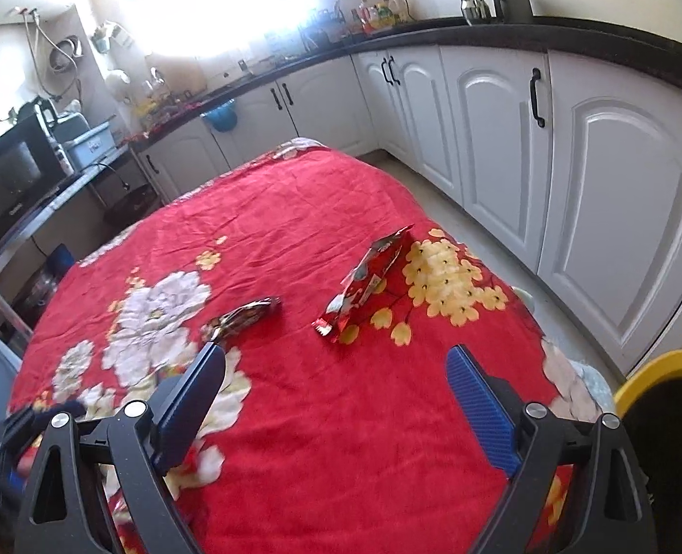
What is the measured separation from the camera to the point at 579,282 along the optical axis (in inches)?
21.40

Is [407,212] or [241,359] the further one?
[407,212]

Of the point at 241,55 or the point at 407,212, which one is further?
the point at 241,55

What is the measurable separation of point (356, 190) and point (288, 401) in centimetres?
24.8

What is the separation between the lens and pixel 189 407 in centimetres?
8.3

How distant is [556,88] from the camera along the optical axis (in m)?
0.365

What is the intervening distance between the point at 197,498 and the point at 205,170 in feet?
5.271

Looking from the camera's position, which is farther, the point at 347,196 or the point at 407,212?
the point at 347,196

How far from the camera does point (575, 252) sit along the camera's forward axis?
20.76 inches

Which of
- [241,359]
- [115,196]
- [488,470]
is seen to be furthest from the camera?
[115,196]

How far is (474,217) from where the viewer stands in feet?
3.214

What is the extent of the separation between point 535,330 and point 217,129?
1.565 meters

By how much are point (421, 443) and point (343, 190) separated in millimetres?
295

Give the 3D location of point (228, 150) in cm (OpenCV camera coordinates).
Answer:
(-59.5, -66.8, 140.5)

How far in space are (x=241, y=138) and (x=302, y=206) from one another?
4.211 ft

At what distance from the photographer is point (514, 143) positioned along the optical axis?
0.584 meters

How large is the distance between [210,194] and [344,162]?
0.994 feet

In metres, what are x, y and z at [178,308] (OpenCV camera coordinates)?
(-0.186, 0.037, 0.306)

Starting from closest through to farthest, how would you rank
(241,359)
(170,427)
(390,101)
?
(170,427) < (241,359) < (390,101)

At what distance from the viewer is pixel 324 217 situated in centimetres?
33.9

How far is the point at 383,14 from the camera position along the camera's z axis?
1.264 m

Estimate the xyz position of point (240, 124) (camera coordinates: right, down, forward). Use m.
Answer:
(-0.516, -0.784, 1.340)

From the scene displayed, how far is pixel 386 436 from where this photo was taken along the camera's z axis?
159mm
